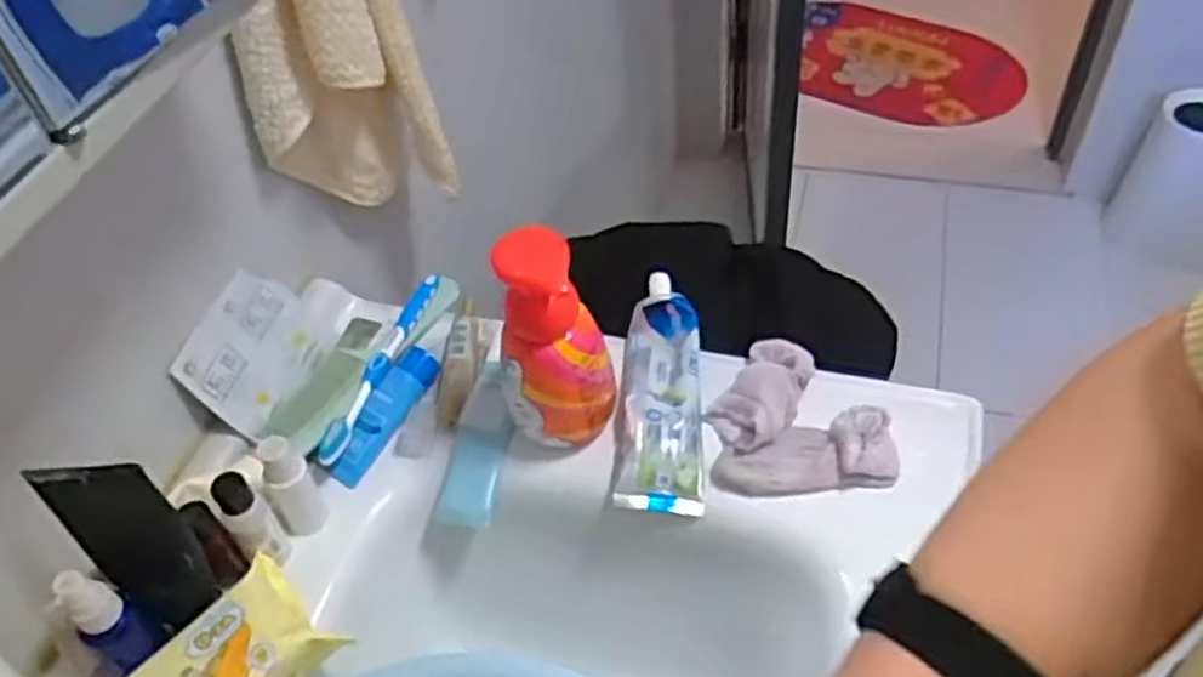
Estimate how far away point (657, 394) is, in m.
0.623
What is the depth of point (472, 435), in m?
0.630
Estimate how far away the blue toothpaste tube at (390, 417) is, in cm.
65.0
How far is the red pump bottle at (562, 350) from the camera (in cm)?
58.5
